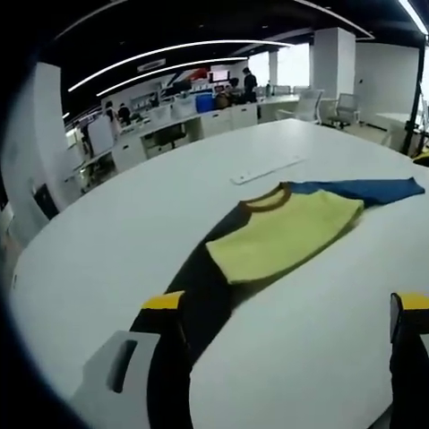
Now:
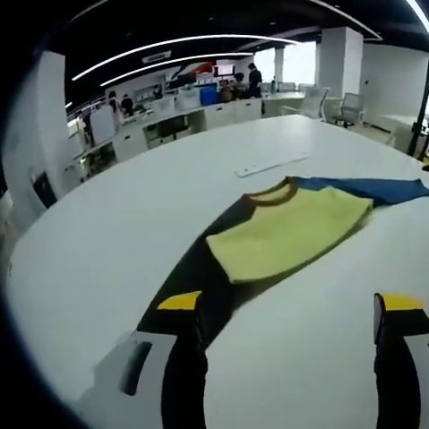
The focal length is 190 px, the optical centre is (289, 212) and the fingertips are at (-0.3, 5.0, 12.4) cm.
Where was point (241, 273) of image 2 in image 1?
[238, 274]
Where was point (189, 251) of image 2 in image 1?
[190, 257]
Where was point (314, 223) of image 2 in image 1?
[307, 226]
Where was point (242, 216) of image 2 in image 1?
[239, 222]
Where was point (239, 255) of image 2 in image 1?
[236, 259]
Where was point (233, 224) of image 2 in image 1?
[231, 230]
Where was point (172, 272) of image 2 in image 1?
[174, 278]
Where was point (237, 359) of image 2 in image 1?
[236, 355]
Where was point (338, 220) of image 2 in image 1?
[329, 222]
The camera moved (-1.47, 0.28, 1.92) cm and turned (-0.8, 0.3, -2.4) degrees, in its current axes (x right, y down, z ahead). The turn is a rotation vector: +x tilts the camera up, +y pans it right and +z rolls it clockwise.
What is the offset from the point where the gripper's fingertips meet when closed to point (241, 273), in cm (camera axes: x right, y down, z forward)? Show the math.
Same point in image 1: (238, 274)
Lens distortion: small
Without the rotation = (238, 274) rotated by (0.8, -0.3, 2.4) degrees = (235, 269)
Disparity in x = 235 - 241 = -6 px, too small to triangulate
Depth ≈ 23.4 cm
Right of the camera ≈ -6.3 cm
Down from the camera ≈ 7.9 cm
Offset = (right, down, depth) - fingertips = (-6.3, 7.9, 23.4) - (-0.3, 5.0, 12.4) = (-6.0, 2.9, 11.0) cm
Is that point where the fingertips would close? no
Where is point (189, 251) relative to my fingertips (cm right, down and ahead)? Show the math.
Same point in image 1: (190, 257)
Lens distortion: too large to triangulate
Depth ≈ 29.3 cm
Right of the camera ≈ -17.4 cm
Down from the camera ≈ 6.7 cm
Offset = (right, down, depth) - fingertips = (-17.4, 6.7, 29.3) - (-0.3, 5.0, 12.4) = (-17.1, 1.7, 16.9) cm
Is that point where the fingertips would close? no
